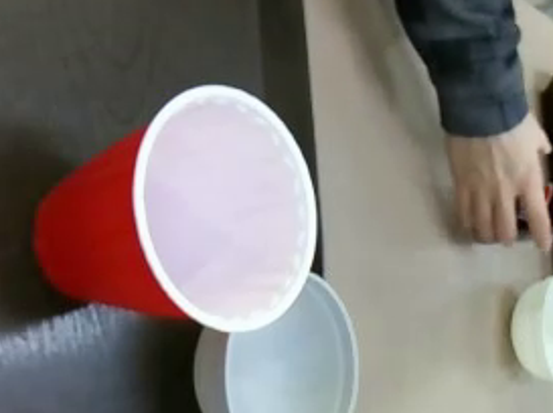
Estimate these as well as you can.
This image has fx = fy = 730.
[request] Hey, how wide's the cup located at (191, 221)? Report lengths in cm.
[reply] 11.6
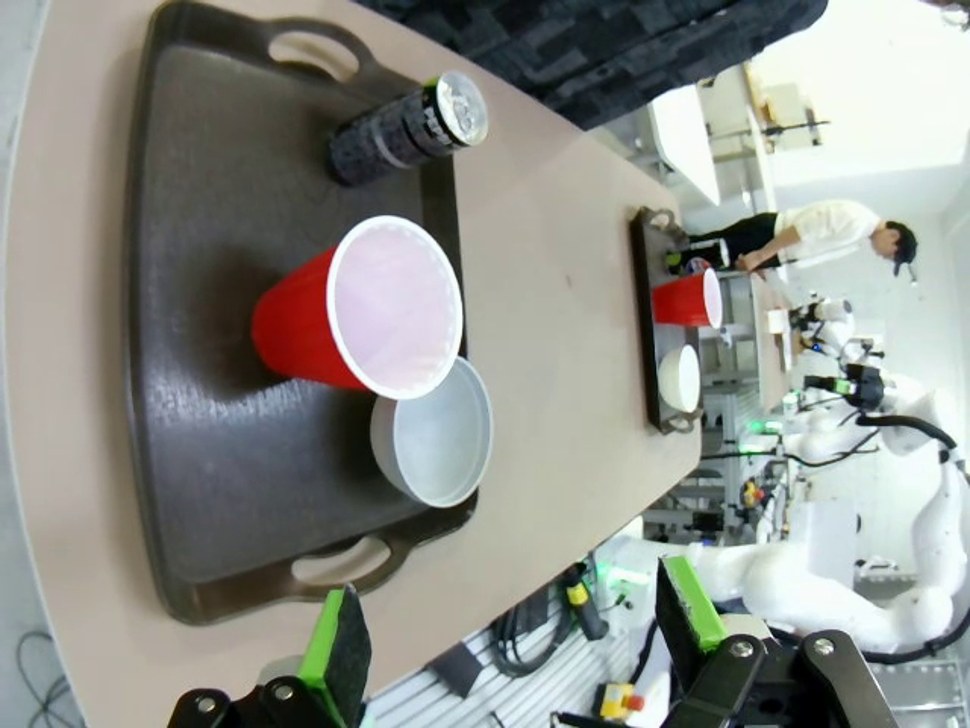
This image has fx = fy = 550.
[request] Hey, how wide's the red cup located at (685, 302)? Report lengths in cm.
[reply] 8.3
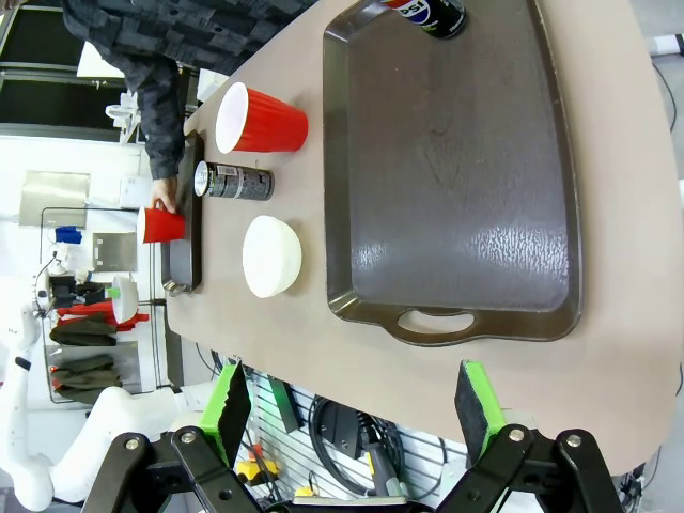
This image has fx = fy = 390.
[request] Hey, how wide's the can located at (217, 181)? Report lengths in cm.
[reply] 4.8
